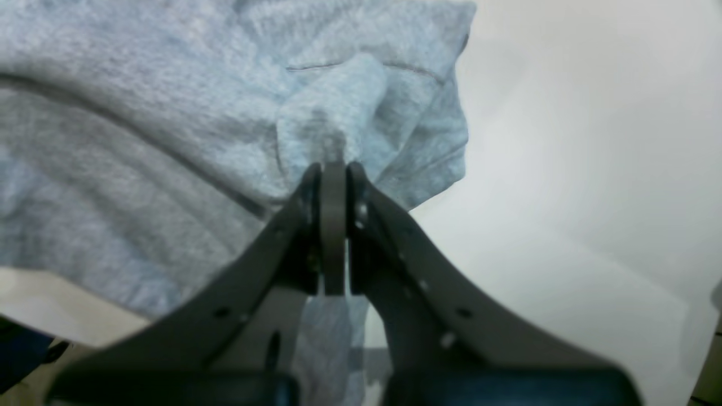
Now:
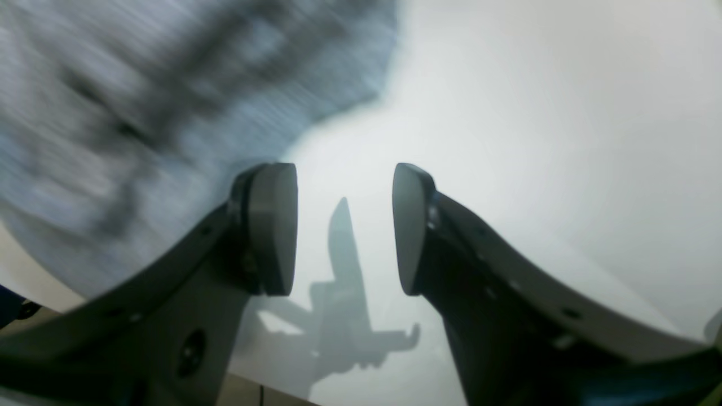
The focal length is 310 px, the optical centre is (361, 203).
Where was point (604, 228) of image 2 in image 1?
[591, 210]
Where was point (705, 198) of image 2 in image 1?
[683, 170]
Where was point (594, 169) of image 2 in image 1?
[572, 156]
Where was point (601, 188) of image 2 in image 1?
[581, 173]
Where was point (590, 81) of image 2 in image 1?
[555, 76]
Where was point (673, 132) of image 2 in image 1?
[642, 112]
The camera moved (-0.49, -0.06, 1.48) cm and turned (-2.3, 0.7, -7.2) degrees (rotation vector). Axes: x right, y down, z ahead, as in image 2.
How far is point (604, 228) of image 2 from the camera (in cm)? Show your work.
In image 1: (591, 210)
Lens distortion: small
Without the rotation = (591, 210) rotated by (2.3, -0.7, 7.2) degrees = (583, 226)
Shift in x = 583 - 604 = -21 px
Pixels from centre = 583 - 361 = 222 px
Depth = (focal length * move right - pixels from centre * move ahead) / shift = (310 * (-0.49) - 222 * 1.48) / (-21) = (-151.9 - 328.56) / (-21) = -480.46 / (-21) = 22.9 cm
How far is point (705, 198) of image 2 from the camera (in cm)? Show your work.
In image 1: (683, 170)
Lens distortion: too large to triangulate
Depth by eye ≈ 23.0 cm
